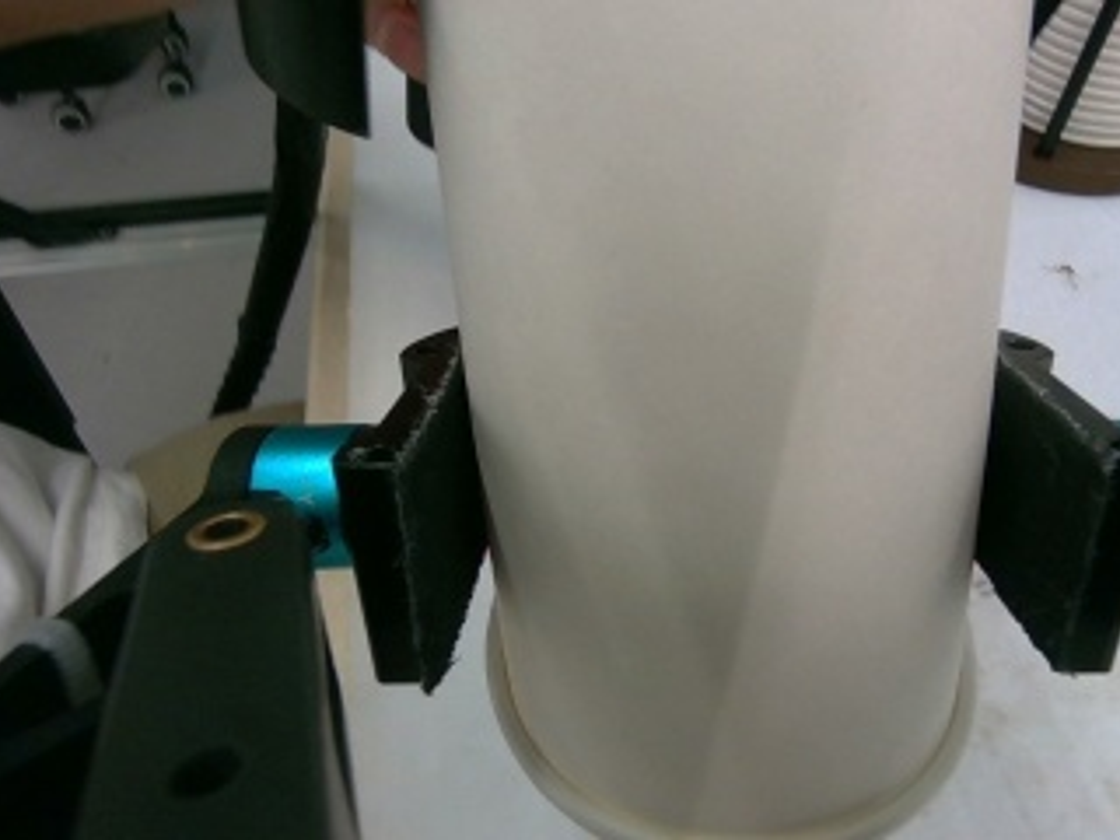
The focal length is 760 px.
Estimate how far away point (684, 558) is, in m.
0.079
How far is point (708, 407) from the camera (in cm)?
7.3
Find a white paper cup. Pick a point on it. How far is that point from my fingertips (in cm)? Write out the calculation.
Where the fingertips would meet: at (717, 463), depth ≈ 11.2 cm
White paper cup: at (729, 351), depth ≈ 7.1 cm
Forward = object depth − fingertip depth = 7.1 − 11.2 = -4.1 cm
Right of the fingertips ≈ -0.2 cm
Down from the fingertips ≈ -1.3 cm
Total distance = √(forward² + right² + down²) = √((-4.1)² + (-0.2)² + (-1.3)²) = 4.3 cm
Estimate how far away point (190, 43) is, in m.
1.823
